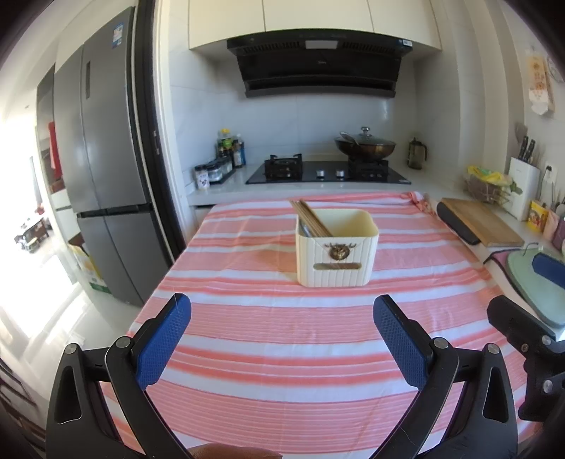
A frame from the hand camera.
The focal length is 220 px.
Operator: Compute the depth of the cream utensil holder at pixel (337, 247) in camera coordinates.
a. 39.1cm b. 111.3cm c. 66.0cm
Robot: a
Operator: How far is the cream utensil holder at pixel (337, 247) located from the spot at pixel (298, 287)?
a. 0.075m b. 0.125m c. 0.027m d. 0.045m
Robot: b
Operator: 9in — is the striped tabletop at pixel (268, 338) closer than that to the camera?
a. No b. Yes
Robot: a
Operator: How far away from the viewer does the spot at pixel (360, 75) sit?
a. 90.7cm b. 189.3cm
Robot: a
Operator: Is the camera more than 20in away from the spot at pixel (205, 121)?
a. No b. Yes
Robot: b
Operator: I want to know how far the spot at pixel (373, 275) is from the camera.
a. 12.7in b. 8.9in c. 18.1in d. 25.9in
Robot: c
